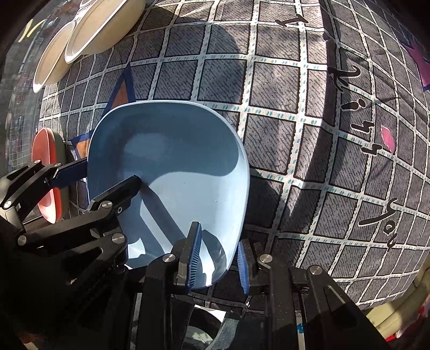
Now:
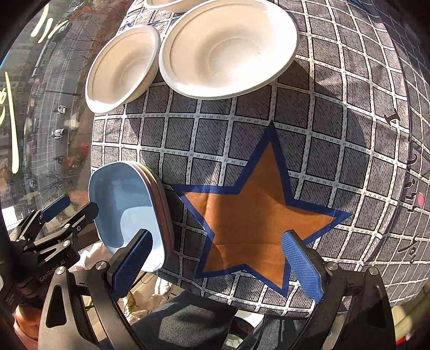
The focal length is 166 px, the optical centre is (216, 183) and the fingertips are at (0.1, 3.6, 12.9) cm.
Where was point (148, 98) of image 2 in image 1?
[69, 75]
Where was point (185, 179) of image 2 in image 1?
[76, 132]
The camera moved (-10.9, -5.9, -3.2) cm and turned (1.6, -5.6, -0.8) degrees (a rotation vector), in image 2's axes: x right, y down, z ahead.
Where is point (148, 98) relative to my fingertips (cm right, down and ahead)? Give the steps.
Match in image 1: (69, 75)
Lens distortion: too large to triangulate
Depth by eye ~ 24.7 cm
Right of the camera ~ -11.9 cm
Down from the camera ~ -14.8 cm
Offset = (right, down, depth) - fingertips = (-11.9, -14.8, 24.7) - (0.1, 3.6, 12.9) = (-12.0, -18.4, 11.8) cm
Between the fingers? no
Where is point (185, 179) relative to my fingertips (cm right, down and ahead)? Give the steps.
Match in image 1: (76, 132)
Lens distortion: too large to triangulate
Depth by eye ~ 25.2 cm
Right of the camera = (x - centre x) * depth / focal length = (185 - 216) * 25.2 / 166 = -4.7 cm
Down from the camera = (y - centre y) * depth / focal length = (179 - 183) * 25.2 / 166 = -0.6 cm
Offset = (right, down, depth) - fingertips = (-4.7, -0.6, 25.2) - (0.1, 3.6, 12.9) = (-4.8, -4.2, 12.3) cm
Between the fingers? no
